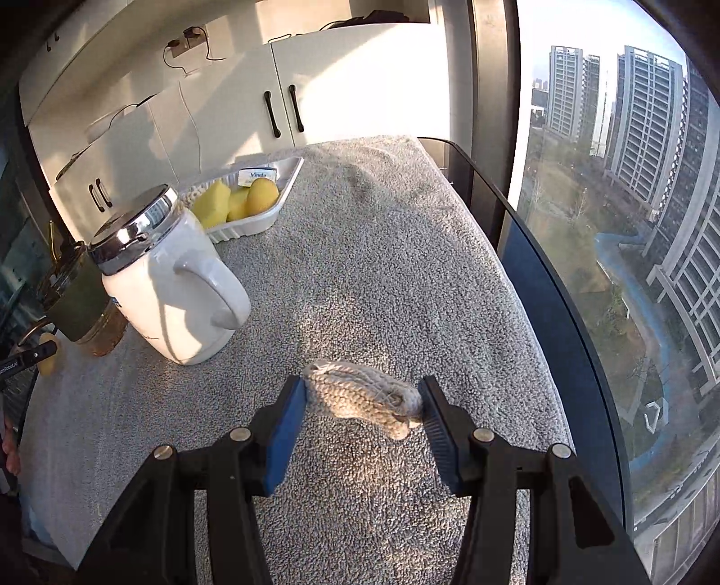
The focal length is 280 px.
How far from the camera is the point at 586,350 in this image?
159 millimetres

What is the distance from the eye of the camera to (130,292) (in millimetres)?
127

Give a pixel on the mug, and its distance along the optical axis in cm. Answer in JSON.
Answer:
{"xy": [167, 284], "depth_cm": 13.9}

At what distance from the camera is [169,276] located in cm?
13.8

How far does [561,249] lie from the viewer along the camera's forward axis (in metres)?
0.628

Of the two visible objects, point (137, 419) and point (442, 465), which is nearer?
point (442, 465)

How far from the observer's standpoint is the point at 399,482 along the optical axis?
0.125 meters

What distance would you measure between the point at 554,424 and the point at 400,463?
0.316ft

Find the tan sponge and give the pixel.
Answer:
(47, 364)

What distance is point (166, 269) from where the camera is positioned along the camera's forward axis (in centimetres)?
13.5

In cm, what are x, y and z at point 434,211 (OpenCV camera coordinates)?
(7.8, -10.9, 27.6)

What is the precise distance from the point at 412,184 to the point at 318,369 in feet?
0.988

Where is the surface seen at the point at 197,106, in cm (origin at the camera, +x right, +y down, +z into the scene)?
(-42.3, -53.3, 46.7)

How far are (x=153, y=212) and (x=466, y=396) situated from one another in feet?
0.707

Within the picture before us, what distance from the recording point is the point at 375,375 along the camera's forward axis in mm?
111

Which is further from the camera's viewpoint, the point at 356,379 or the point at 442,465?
the point at 356,379

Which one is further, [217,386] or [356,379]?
[217,386]

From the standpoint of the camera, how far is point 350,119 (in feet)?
1.800

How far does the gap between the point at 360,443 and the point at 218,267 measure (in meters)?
0.127
